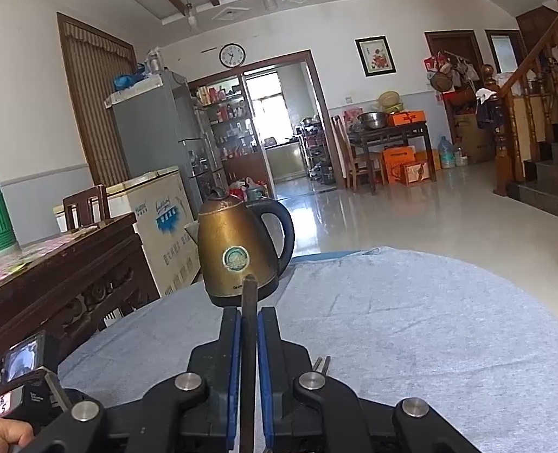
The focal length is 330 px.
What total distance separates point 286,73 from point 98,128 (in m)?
2.85

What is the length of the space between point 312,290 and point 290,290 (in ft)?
0.16

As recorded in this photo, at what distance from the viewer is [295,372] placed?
0.302 feet

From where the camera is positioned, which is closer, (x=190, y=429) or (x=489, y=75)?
(x=190, y=429)

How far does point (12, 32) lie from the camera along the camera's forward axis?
4.779ft

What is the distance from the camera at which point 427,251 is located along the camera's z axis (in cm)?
204.2

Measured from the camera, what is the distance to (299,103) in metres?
4.58

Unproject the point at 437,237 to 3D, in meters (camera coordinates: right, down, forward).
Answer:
(1.140, 0.077, 2.207)

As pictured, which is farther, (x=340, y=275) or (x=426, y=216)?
(x=426, y=216)

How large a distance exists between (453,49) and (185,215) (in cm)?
449.2

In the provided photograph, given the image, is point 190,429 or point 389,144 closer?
point 190,429

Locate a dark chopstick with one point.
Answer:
[249, 367]

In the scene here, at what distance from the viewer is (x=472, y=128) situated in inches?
154.36

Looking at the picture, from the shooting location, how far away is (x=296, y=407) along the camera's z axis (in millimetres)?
77

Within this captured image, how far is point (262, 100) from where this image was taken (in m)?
4.59

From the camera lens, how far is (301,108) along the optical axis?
4.60m

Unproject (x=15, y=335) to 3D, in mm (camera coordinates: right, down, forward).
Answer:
(-488, 207, 456)

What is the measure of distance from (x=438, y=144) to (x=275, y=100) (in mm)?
2461
